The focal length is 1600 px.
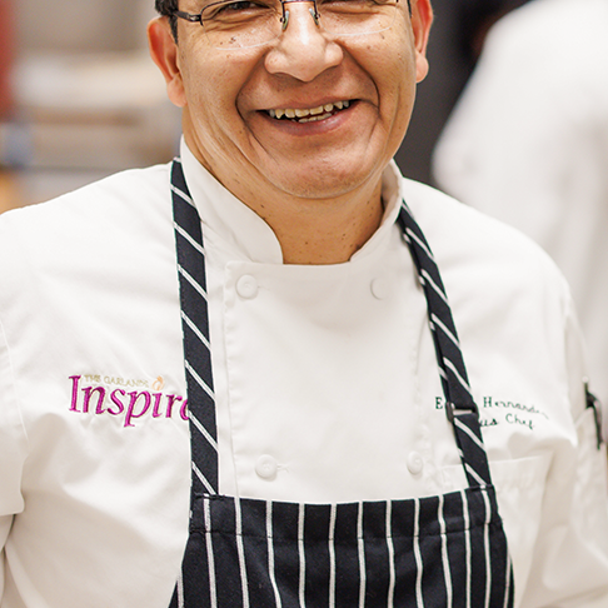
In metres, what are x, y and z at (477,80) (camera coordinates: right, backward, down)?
(0.52, -4.86, -0.67)

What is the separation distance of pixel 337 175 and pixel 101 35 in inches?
259

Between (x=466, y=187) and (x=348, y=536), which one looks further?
(x=466, y=187)

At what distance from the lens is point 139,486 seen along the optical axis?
4.40 feet

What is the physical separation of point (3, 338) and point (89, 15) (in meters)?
6.61

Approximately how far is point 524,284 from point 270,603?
43cm

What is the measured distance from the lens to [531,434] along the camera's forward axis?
1493 millimetres

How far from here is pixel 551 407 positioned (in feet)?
5.03

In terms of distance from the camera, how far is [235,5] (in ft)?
4.50

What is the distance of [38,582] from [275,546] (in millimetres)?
206

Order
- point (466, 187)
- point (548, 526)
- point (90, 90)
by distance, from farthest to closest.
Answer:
1. point (90, 90)
2. point (466, 187)
3. point (548, 526)

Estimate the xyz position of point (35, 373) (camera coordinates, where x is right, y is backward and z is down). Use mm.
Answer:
(-222, -1336, 58)

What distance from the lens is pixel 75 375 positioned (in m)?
1.35

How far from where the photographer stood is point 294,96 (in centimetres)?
136

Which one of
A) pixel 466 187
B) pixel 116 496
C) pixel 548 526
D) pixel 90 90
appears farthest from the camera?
pixel 90 90

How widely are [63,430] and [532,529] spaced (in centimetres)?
47

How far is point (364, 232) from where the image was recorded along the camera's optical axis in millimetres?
1508

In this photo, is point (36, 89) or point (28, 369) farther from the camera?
point (36, 89)

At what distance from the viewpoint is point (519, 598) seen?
158 centimetres

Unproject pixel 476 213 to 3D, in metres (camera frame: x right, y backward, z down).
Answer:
(0.18, -1.67, -0.09)

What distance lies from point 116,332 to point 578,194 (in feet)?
9.39

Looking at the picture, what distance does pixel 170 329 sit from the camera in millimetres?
1401
